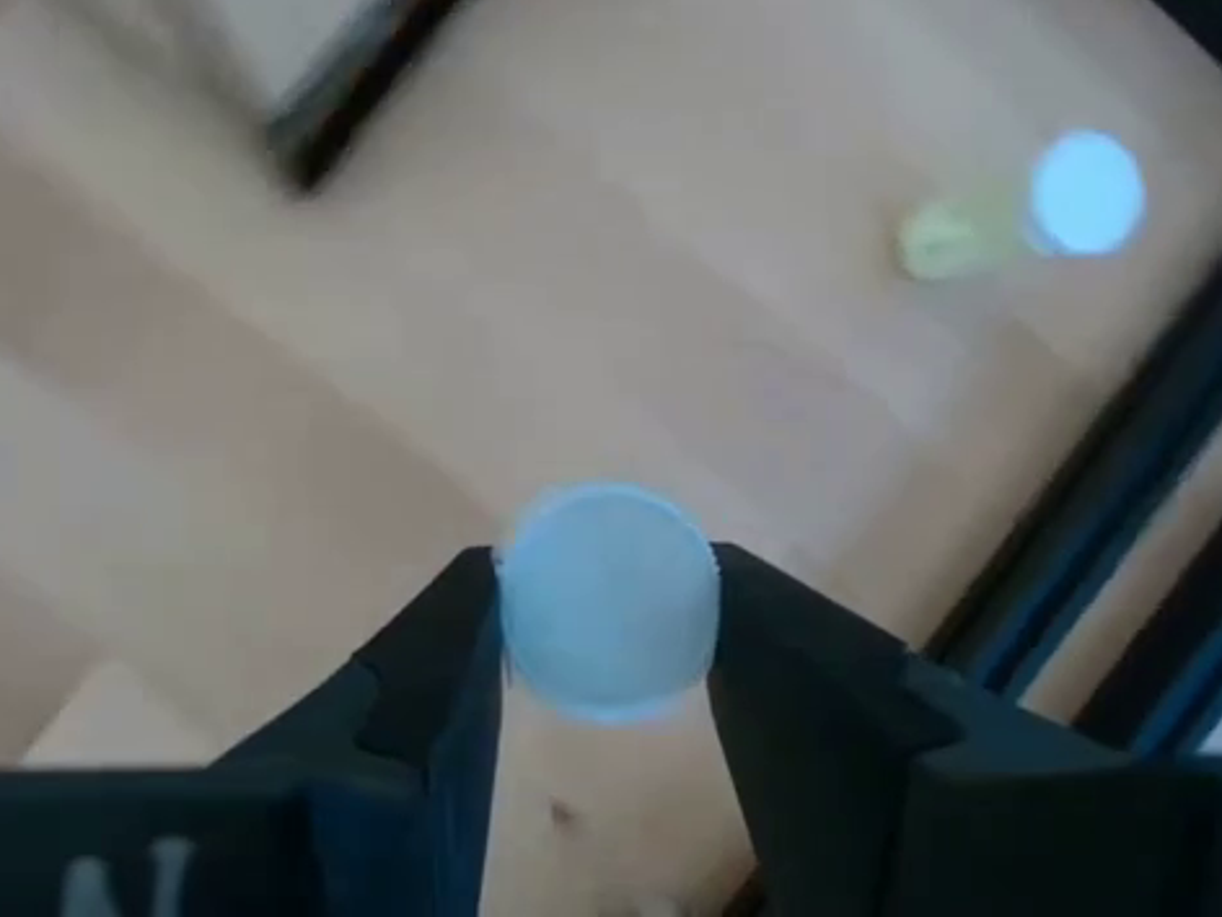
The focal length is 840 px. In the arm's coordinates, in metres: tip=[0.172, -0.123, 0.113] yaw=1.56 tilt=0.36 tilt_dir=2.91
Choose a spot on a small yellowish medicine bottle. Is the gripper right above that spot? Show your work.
Small yellowish medicine bottle: pixel (1080, 198)
Going straight down, the gripper lands at: (593, 579)
Offset right in the image: about 0.120 m
Offset up in the image: about 0.071 m
Image right, in the arm's axes = (cos(yaw), sin(yaw)) = (cos(1.56), sin(1.56)) = (0.011, 1.000)
Image up, in the arm's axes = (-sin(yaw), cos(yaw)) = (-1.000, 0.011)
Move = offset right * image right + offset up * image up = 0.120 * (0.011, 1.000) + 0.071 * (-1.000, 0.011) = (-0.070, 0.121) m
Goal = tip + move = (0.172, -0.123) + (-0.070, 0.121) = (0.102, -0.002) m
Length of the move = sqrt((-0.070)^2 + 0.121^2) = 0.140 m
Lined up (within 0.02 m)? 0.140 >= 0.02, so no
